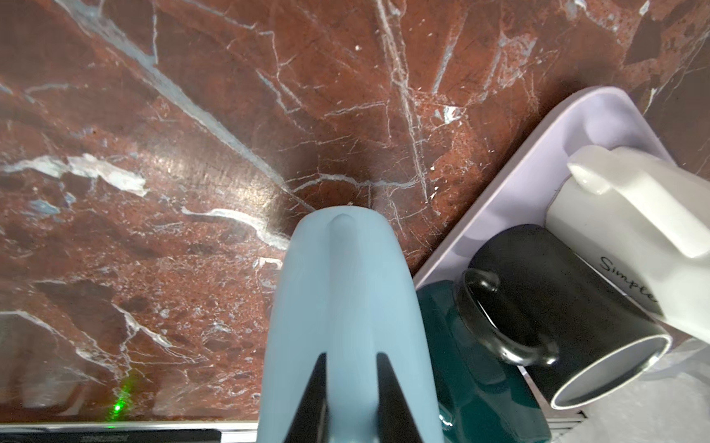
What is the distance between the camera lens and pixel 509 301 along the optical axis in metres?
0.202

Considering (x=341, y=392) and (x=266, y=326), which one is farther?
(x=266, y=326)

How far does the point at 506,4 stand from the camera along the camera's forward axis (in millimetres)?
136

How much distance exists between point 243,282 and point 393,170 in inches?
4.96

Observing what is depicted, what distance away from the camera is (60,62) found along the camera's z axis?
10.9cm

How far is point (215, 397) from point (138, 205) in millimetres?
202

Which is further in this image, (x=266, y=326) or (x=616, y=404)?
(x=616, y=404)

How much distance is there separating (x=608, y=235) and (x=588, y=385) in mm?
95

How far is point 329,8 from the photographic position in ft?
0.393

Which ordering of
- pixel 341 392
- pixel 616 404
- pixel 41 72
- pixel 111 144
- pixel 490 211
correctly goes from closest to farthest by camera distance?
1. pixel 341 392
2. pixel 41 72
3. pixel 111 144
4. pixel 490 211
5. pixel 616 404

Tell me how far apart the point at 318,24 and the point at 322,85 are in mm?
24

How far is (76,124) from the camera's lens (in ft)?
0.402

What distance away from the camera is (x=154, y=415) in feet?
0.859

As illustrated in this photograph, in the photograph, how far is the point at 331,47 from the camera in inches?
5.07

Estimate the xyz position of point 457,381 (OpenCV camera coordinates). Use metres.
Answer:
(0.072, 0.104, 0.199)

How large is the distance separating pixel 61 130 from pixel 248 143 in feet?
0.257

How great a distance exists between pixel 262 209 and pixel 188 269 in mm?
63

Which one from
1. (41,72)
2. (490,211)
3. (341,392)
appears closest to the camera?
(341,392)

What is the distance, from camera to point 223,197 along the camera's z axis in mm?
158

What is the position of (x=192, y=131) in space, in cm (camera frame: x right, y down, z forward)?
(-8.0, -4.2, 13.5)

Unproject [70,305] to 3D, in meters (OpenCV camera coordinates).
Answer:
(-0.177, 0.048, 0.174)

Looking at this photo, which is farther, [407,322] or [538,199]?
[538,199]

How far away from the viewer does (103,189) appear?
141 millimetres
